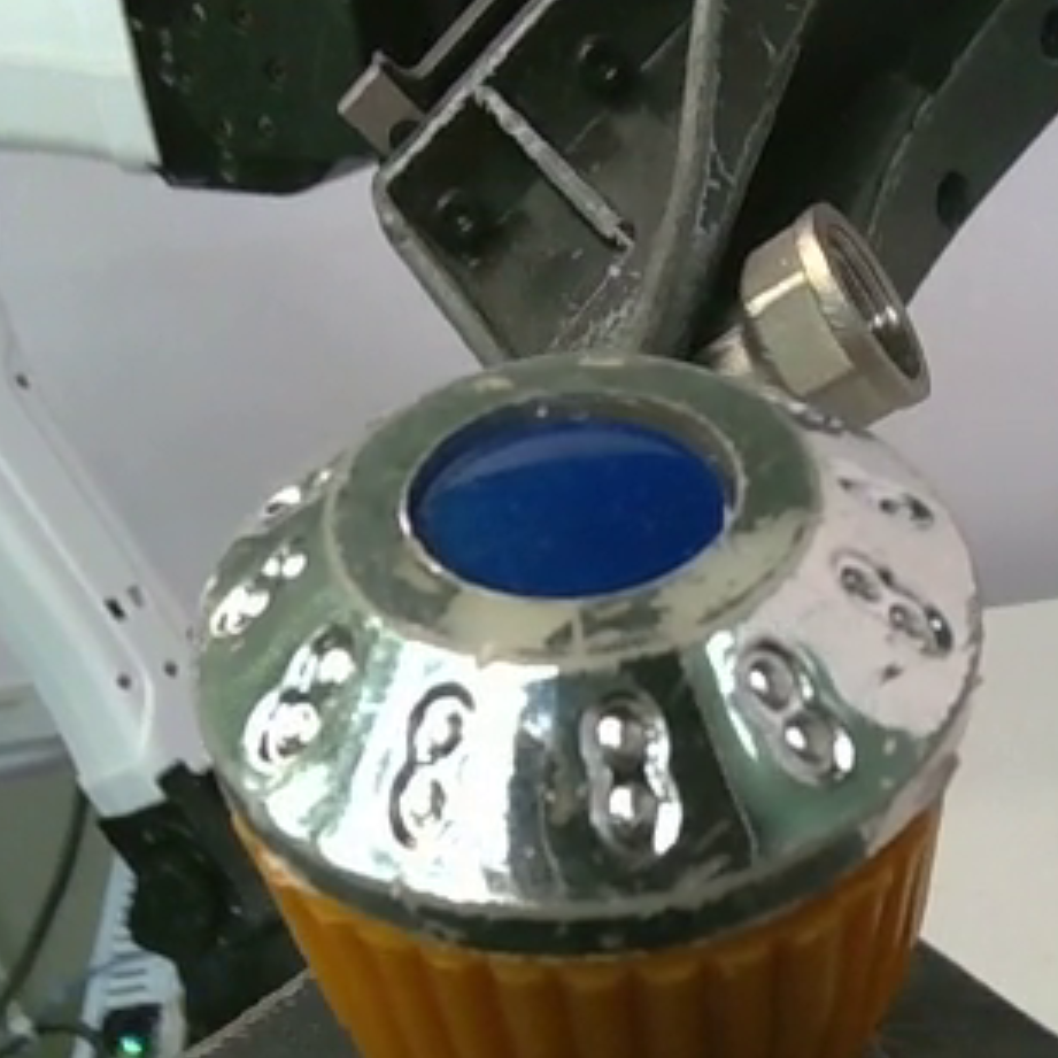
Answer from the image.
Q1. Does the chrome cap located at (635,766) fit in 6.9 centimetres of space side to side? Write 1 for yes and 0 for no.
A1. 1

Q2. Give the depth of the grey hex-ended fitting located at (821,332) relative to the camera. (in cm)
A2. 14.9 centimetres

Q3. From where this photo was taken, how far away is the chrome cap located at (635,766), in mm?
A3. 56 millimetres

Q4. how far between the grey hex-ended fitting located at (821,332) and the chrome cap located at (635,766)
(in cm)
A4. 10.4 centimetres

